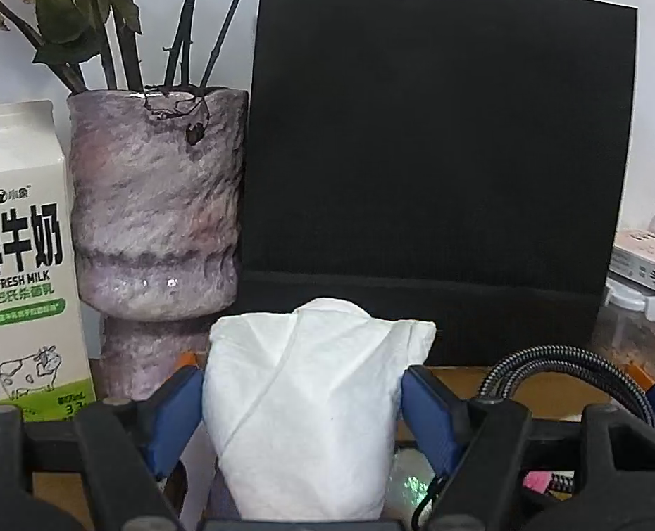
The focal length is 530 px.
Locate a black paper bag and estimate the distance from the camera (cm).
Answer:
(442, 160), 31.5 cm

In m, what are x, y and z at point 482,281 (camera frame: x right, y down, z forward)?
(0.103, 0.011, 0.338)

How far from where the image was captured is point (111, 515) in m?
0.061

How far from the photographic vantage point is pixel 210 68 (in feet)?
1.269

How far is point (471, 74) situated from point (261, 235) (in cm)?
16.5

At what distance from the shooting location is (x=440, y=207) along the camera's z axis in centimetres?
32.4

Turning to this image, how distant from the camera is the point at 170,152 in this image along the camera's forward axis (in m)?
0.294

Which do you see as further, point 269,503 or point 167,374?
point 167,374

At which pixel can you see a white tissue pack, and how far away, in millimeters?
(308, 406), 132 millimeters

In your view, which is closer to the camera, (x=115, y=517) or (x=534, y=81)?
(x=115, y=517)

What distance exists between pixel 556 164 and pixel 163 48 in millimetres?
311

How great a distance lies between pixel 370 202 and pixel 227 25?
0.192 m

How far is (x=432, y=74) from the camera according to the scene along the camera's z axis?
30.0cm

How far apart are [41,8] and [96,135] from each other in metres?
0.093

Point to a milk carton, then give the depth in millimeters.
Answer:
[16, 258], 274 millimeters

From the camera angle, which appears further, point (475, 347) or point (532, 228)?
point (475, 347)

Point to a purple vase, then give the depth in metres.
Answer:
(157,230), 0.304 metres

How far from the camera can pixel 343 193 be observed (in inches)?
12.66

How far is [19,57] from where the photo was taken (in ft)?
1.248

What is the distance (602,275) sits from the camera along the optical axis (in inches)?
12.93

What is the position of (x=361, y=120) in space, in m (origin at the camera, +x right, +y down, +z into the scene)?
(0.021, -0.087, 0.309)
